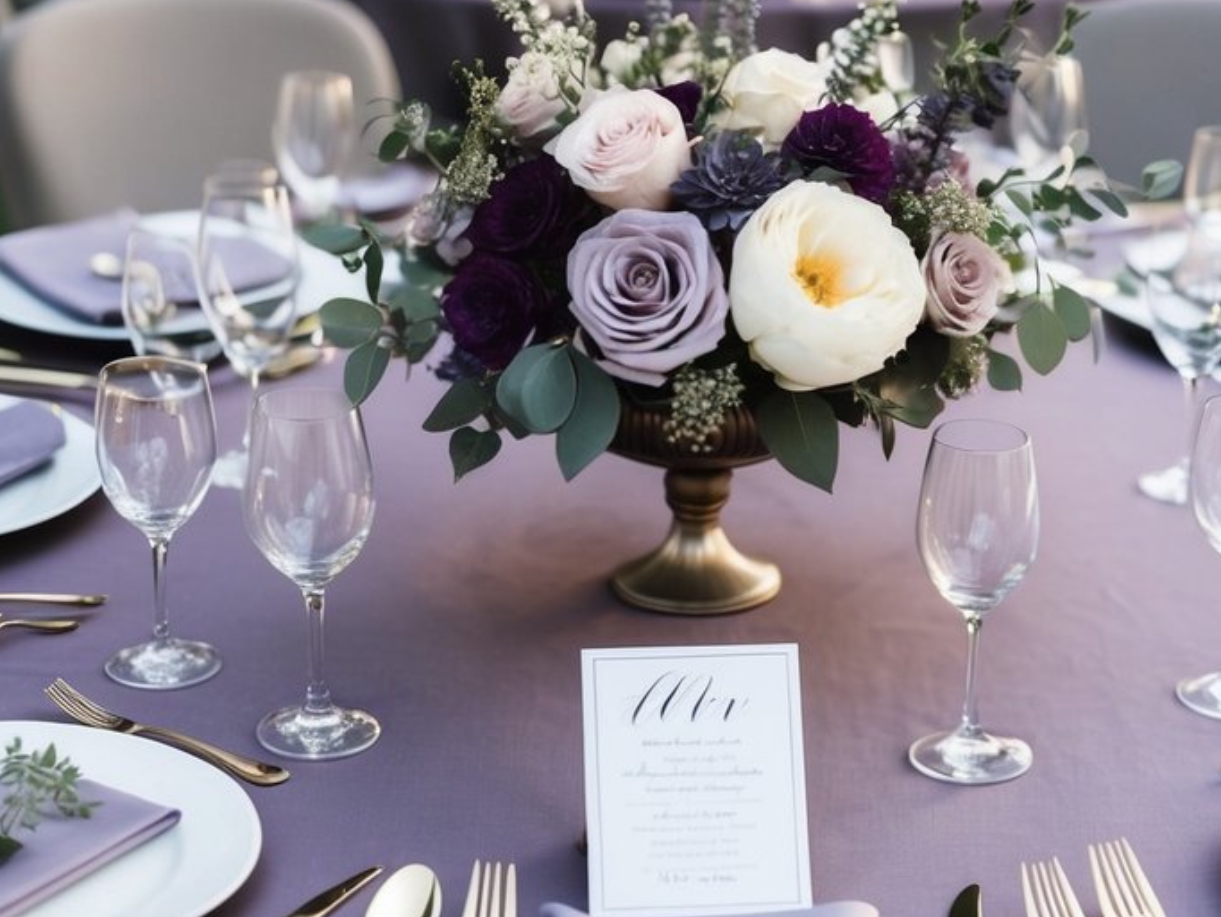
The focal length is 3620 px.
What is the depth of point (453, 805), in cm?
190.2
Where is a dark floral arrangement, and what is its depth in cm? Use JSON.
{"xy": [717, 235], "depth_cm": 194.5}
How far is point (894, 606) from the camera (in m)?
2.145
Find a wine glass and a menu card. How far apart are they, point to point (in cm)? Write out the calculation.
Wine glass: pixel (974, 570), depth ≈ 189.6 cm
Menu card: pixel (695, 779), depth ≈ 183.5 cm
Offset across the image ≈ 17.8 cm
Depth offset = 189.6 − 183.5 = 6.1 cm
Distance = √(offset across the image² + depth offset²) = √(17.8² + 6.1²) = 18.8 cm
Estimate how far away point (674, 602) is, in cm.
212.5
